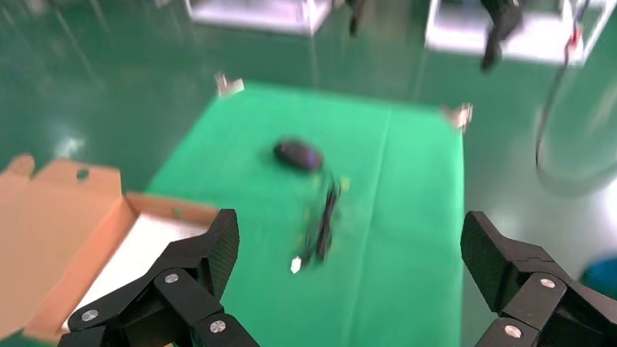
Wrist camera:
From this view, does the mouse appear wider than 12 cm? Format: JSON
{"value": false}
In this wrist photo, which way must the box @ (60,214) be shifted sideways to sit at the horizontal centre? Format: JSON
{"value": "right"}
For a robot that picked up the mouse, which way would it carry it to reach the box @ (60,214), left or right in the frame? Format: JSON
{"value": "left"}
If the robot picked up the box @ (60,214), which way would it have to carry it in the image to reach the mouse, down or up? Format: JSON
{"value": "up"}
